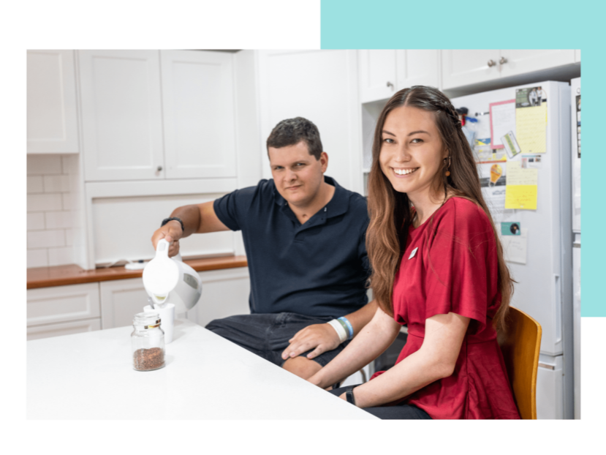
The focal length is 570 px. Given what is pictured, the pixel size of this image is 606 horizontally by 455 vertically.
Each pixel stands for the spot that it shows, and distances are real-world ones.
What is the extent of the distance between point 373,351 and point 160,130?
850 mm

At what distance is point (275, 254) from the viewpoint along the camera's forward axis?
163 cm

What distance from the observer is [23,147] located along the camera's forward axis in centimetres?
151

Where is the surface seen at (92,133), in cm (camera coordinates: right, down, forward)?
(-60, -27, 163)

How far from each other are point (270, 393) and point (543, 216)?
0.88 m

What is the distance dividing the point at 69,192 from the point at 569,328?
1443mm

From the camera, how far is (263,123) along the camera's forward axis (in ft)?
5.22

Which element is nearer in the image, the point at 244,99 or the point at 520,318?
the point at 520,318

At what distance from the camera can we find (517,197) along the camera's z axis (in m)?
1.53

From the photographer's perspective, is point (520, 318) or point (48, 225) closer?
point (520, 318)

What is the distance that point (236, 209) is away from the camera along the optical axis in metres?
1.68

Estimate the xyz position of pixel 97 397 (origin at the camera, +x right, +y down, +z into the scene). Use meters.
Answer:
(-0.42, 0.35, 1.17)

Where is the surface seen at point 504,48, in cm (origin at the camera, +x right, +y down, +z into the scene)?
(57, -51, 163)

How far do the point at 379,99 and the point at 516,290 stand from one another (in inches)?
24.8

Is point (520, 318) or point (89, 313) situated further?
point (89, 313)

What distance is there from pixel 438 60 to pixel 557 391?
939mm

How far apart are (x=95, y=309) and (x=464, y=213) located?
3.45ft

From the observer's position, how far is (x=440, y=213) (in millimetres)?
1195

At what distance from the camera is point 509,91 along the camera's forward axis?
1.57 metres

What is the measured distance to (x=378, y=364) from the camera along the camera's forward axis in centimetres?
150

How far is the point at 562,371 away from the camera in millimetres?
1500
